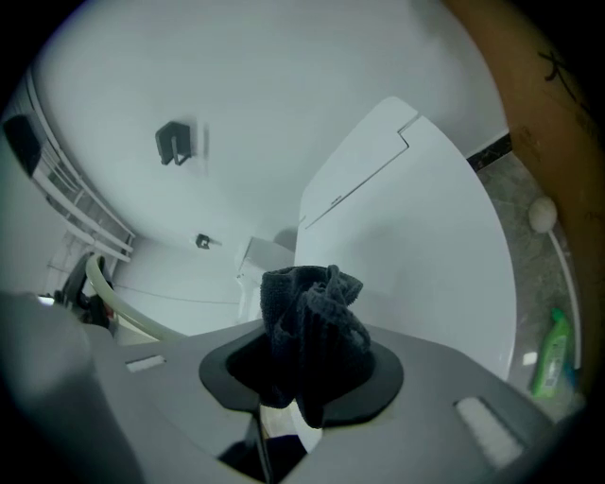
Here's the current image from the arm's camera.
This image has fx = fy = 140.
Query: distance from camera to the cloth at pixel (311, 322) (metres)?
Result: Estimated at 0.073 metres.
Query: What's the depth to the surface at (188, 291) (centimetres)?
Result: About 196.6 centimetres.
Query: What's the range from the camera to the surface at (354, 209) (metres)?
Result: About 0.233 metres from the camera.
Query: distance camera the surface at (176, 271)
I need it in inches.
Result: About 77.0 inches.
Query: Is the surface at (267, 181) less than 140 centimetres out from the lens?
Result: Yep.
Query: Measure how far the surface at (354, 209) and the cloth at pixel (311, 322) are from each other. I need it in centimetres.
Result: I get 21.1 centimetres.
